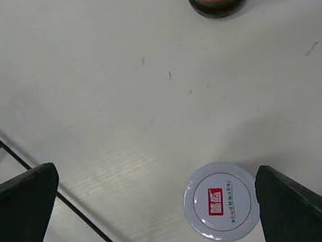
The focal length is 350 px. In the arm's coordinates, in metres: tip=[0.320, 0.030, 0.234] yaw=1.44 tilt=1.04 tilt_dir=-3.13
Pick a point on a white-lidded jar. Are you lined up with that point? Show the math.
White-lidded jar: at (222, 202)
Where the gripper would land if it went straight down: (201, 176)
Offset right in the image ≈ 0.016 m
Offset up in the image ≈ -0.020 m
Image right, in the arm's axes = (cos(yaw), sin(yaw)) = (cos(1.44), sin(1.44)) = (0.130, 0.991)
Image up, in the arm's axes = (-sin(yaw), cos(yaw)) = (-0.991, 0.130)
Move = offset right × image right + offset up × image up = 0.016 × (0.130, 0.991) + (-0.020) × (-0.991, 0.130) = (0.022, 0.013) m
New position = tip + move = (0.320, 0.030) + (0.022, 0.013) = (0.342, 0.043) m
Length of the move = √(0.022² + 0.013²) = 0.026 m
Lined up (within 0.02 m)? 0.026 ≥ 0.02, so no
